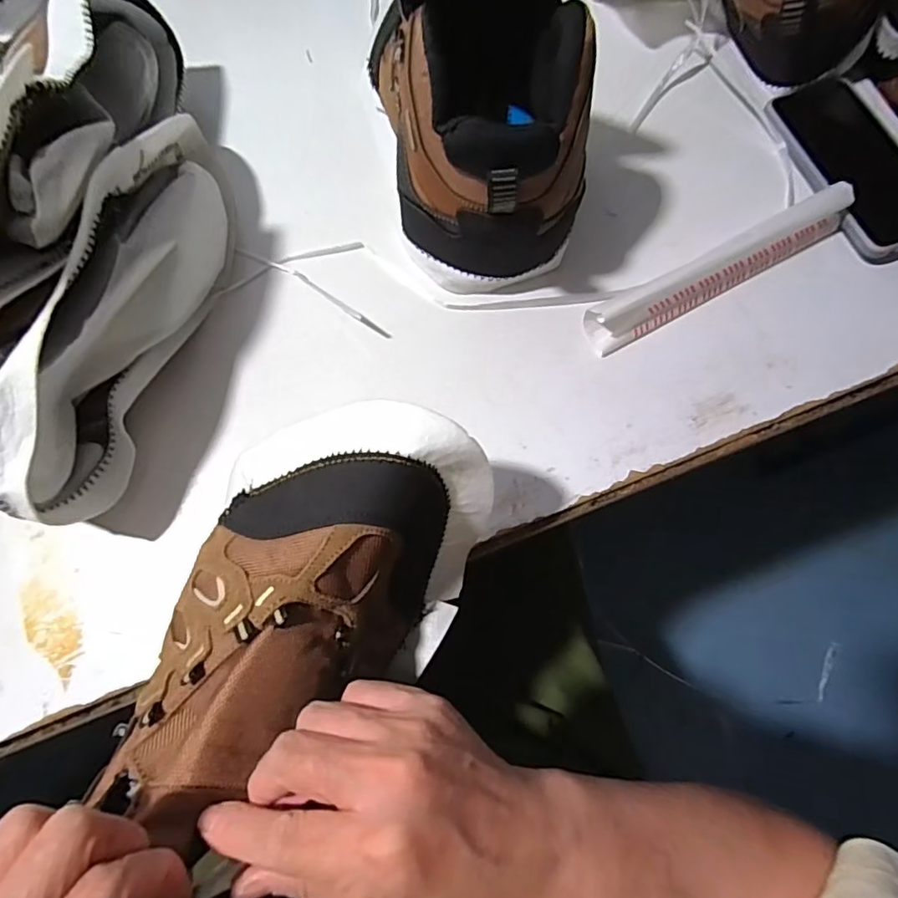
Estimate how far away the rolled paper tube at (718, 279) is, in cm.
39.8
